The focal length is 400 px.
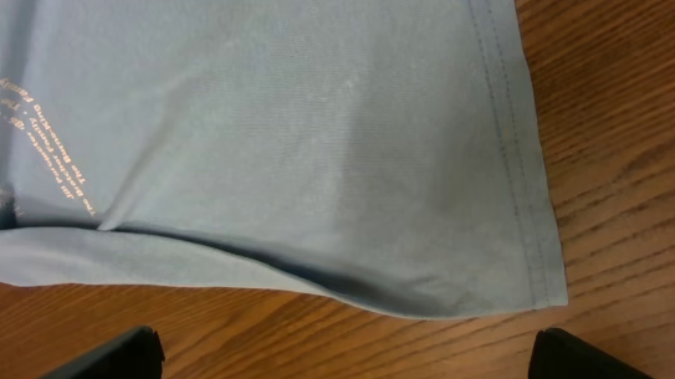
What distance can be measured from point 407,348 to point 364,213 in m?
0.089

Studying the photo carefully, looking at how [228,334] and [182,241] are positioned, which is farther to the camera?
[228,334]

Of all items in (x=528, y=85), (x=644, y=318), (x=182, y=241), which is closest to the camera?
(x=528, y=85)

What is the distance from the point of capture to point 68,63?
21.5 cm

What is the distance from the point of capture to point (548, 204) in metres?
0.172

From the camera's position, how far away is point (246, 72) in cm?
18.8

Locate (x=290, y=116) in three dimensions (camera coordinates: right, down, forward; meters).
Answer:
(-0.022, -0.034, 0.190)

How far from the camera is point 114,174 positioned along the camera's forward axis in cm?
23.7

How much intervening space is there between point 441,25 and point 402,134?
0.047 meters

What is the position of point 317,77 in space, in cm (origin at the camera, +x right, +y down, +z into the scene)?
(-0.9, -4.9, 17.9)

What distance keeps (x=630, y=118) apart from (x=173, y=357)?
31.5cm

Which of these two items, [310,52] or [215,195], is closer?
[310,52]

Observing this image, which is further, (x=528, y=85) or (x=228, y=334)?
(x=228, y=334)

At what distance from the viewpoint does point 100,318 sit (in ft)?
0.993

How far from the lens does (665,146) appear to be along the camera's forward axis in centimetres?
15.1

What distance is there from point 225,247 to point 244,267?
0.016m

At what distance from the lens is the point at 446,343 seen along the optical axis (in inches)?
8.63

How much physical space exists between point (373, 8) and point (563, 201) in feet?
0.372

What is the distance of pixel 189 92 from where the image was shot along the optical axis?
201mm

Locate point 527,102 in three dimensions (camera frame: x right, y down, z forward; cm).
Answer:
(7.5, -3.4, 15.9)

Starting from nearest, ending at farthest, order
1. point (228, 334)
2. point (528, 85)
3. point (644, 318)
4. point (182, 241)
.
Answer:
point (528, 85) → point (644, 318) → point (182, 241) → point (228, 334)

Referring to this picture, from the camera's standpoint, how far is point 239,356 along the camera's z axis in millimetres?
274

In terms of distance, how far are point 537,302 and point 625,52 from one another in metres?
0.116
